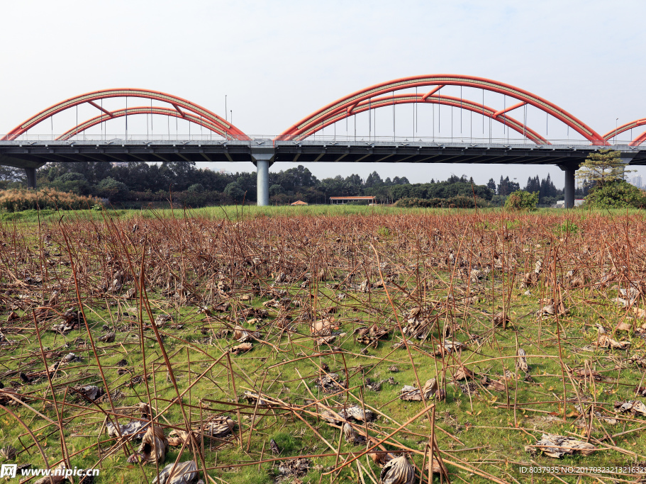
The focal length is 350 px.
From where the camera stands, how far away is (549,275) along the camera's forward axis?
3804 mm

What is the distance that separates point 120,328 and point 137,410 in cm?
153

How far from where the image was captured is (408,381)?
2.28 m

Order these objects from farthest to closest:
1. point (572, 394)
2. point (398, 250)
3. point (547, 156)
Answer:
point (547, 156) > point (398, 250) > point (572, 394)

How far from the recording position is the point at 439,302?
2.85 m

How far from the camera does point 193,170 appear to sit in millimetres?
68194

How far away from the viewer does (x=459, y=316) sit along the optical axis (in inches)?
116

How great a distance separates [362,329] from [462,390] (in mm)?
984

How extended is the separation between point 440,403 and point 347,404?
522 mm

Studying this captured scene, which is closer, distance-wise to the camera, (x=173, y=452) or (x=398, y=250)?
(x=173, y=452)

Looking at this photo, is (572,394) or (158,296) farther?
(158,296)

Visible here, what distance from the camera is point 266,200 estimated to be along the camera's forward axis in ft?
119

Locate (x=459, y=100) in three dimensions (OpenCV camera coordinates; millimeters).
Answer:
(18384, -19000, 47678)

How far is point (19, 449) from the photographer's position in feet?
5.33

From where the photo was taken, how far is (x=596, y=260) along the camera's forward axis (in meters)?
4.66

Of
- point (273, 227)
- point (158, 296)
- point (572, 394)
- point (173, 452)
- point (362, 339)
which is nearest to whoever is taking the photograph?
point (173, 452)

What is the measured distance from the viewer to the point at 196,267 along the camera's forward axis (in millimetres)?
4537

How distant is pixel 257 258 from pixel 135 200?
56.4m

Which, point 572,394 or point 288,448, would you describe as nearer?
point 288,448

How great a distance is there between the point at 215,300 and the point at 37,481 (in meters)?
2.33

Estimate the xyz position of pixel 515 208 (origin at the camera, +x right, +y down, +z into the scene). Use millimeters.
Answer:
(7506, -1296, 13867)

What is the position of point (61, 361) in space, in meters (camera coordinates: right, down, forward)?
(-1.87, 0.85, 2.43)

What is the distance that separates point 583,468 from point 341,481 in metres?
1.05
